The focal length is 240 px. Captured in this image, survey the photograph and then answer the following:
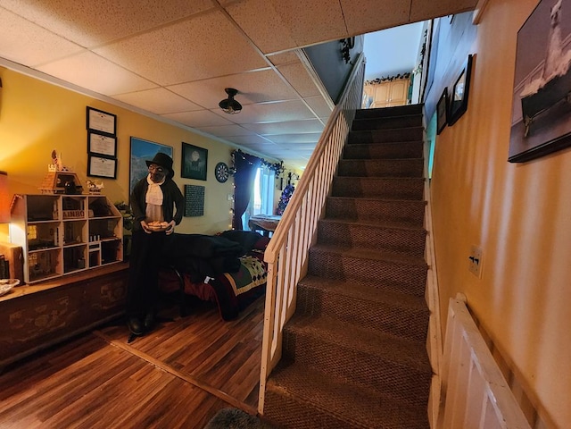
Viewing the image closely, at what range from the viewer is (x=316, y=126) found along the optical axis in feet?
10.8

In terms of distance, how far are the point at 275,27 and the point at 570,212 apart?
1.53 metres

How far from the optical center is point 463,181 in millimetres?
1155

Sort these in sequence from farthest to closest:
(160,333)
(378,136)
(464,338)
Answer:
(378,136)
(160,333)
(464,338)

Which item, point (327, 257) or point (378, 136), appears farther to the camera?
point (378, 136)

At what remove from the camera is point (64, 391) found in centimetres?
157

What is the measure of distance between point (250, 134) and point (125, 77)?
74.6 inches

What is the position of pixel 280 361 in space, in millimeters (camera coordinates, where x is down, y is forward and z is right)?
(912, 1502, -31)

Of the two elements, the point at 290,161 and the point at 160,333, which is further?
the point at 290,161

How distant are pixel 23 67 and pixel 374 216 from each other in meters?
3.04

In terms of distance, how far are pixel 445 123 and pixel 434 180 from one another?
0.42 m

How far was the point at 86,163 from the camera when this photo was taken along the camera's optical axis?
93.7 inches

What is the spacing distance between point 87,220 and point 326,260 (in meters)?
2.14

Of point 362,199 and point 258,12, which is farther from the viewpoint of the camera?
point 362,199

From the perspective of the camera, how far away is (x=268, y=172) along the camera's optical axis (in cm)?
571

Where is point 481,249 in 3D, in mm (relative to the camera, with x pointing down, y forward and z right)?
(128, 877, 711)

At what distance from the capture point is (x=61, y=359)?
1.83m

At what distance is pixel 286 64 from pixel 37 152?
2213 millimetres

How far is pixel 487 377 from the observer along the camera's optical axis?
0.56m

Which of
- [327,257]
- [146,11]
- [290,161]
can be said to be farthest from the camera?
[290,161]

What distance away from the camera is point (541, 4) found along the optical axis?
59 cm

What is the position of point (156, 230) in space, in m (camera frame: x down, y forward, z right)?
(0.14, 2.20, -1.17)

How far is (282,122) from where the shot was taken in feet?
10.3
